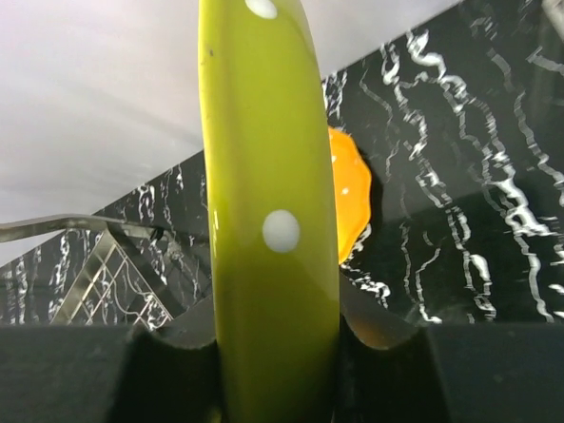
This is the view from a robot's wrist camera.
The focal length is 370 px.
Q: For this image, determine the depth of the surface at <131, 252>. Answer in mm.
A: ~537 mm
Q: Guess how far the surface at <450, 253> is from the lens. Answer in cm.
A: ~36.9 cm
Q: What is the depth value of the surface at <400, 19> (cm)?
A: ~42.0 cm
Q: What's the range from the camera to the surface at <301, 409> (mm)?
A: ~75 mm
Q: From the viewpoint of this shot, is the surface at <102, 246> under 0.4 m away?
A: No
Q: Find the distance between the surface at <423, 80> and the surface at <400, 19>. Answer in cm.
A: ~7.5 cm
